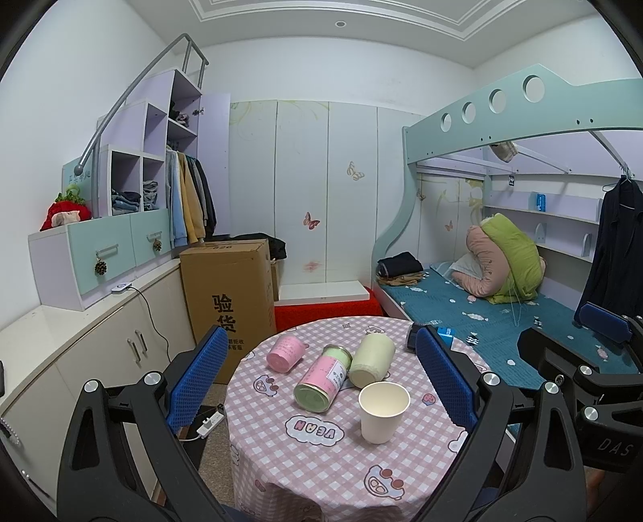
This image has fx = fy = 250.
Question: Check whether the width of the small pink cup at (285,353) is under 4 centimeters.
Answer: no

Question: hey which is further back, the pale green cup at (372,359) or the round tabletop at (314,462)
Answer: pale green cup

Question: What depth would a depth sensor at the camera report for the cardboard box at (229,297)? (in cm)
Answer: 120.0

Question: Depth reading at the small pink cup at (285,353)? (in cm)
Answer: 48.7

